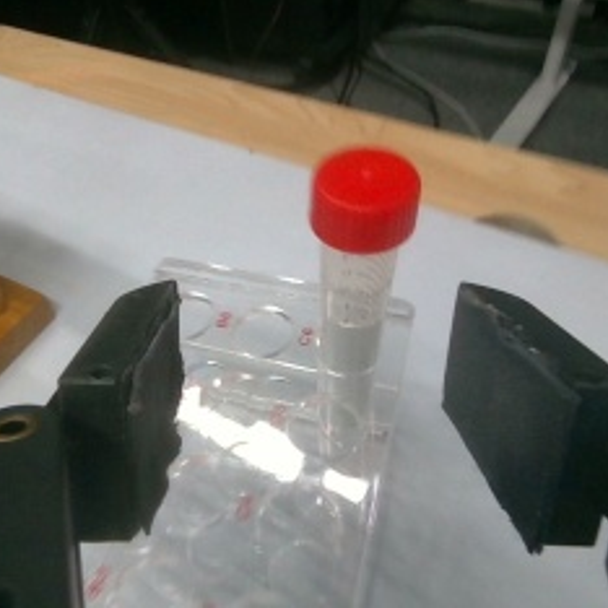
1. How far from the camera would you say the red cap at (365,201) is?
102 mm.
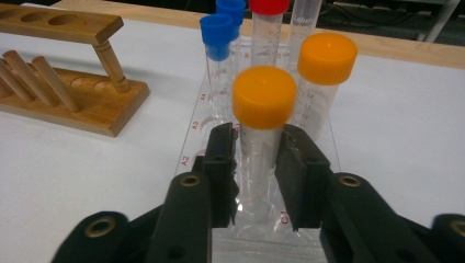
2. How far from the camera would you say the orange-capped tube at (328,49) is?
87 mm.
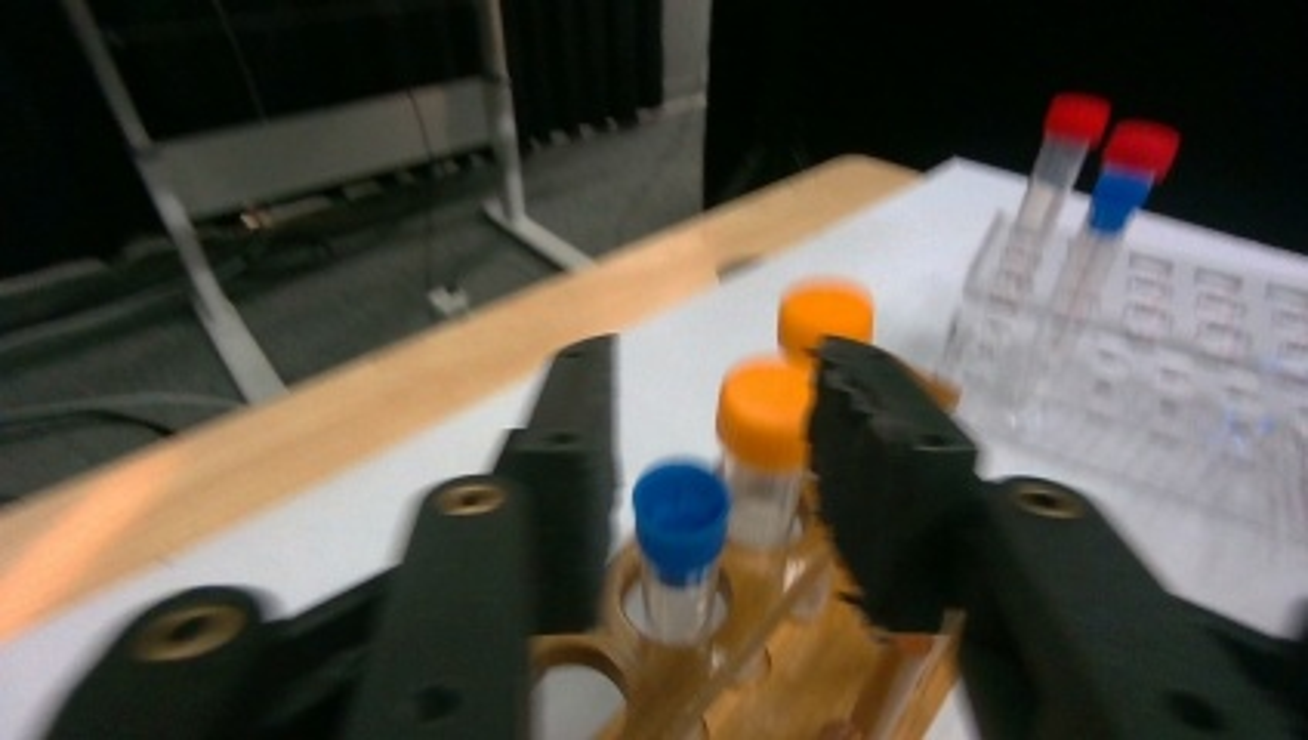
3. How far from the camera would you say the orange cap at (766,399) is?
124 mm.
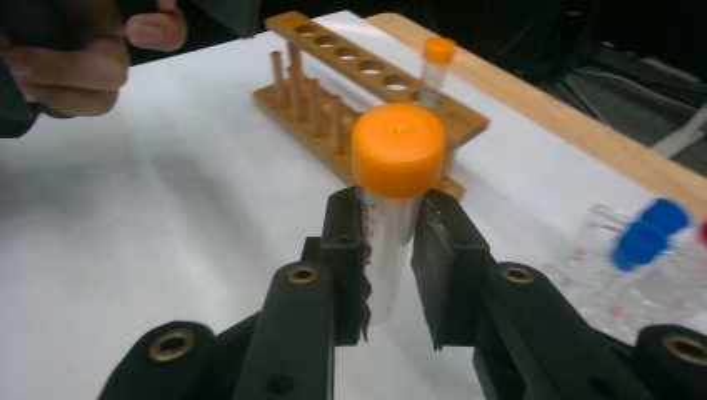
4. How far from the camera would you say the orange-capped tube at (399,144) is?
65 mm.
